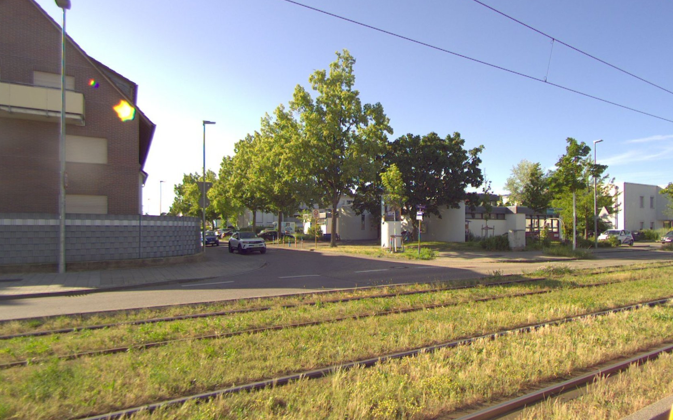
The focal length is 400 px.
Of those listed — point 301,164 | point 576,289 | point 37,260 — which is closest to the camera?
point 576,289

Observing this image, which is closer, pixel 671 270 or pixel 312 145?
pixel 671 270

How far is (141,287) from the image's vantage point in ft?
36.2

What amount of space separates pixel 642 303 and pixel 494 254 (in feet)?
50.7

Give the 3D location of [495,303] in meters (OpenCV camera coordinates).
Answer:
(3.02, 1.72, 7.49)

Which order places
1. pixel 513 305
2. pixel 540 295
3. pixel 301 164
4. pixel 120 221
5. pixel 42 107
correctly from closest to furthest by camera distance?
pixel 513 305, pixel 540 295, pixel 120 221, pixel 42 107, pixel 301 164

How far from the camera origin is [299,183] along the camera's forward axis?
130 ft

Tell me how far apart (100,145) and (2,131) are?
3.72 m

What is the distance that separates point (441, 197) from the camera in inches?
1201

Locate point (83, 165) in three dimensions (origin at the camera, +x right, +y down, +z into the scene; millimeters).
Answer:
(-12099, -2046, 19277)

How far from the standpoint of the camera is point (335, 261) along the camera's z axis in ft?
60.0

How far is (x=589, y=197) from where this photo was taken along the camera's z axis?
107 feet

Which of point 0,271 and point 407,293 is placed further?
point 0,271

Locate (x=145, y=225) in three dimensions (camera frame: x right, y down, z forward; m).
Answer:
(-7.45, 0.60, 15.65)

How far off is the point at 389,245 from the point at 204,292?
53.2 ft

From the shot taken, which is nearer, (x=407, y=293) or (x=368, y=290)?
(x=407, y=293)

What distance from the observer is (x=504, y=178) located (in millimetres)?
59823

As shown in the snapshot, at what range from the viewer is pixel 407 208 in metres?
35.1

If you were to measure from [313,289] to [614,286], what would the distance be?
23.7 feet

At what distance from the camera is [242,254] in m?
23.4

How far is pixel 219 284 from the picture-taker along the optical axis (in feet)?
36.9

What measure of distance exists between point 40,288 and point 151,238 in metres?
5.59

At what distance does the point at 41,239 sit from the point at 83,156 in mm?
7241
